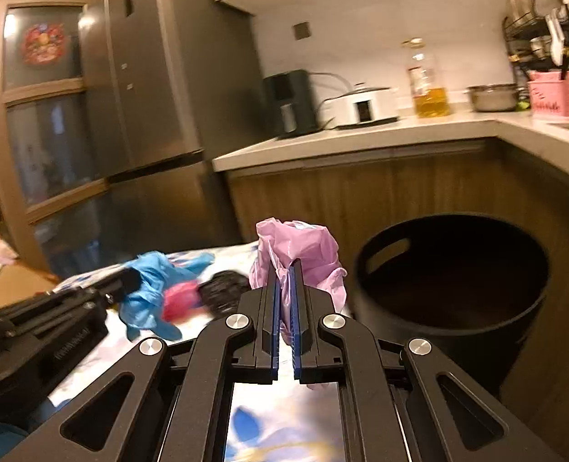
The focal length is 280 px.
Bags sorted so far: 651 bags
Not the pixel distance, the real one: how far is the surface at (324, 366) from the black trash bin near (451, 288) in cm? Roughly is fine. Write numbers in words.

thirty-seven centimetres

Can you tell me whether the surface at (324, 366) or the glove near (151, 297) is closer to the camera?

the surface at (324, 366)

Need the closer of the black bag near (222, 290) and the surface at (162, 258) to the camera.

the surface at (162, 258)

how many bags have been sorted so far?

651 bags

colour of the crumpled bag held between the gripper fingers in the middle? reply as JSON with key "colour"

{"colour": "lilac"}

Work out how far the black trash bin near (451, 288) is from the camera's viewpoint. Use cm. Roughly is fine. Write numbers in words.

thirty-five centimetres

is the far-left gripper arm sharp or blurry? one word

Blurry

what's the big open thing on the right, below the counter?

It's a black bin with a handle hole near the rim.

